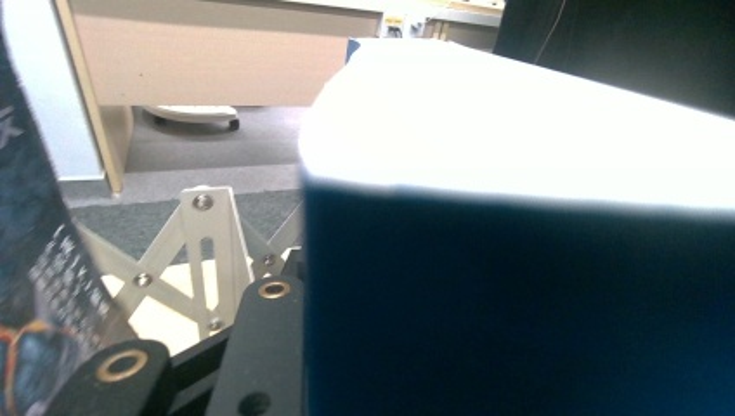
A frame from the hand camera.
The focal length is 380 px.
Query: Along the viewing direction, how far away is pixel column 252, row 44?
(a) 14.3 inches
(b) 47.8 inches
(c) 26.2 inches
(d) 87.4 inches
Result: b
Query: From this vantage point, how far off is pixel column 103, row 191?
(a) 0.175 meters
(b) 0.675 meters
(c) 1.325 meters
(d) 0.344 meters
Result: c
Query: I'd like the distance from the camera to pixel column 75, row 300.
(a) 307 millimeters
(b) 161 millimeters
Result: b
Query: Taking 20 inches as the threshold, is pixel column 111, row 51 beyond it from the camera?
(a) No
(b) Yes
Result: b
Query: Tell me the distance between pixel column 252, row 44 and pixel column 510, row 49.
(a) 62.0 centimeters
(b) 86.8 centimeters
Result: b
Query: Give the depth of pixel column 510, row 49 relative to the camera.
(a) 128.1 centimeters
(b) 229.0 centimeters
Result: a
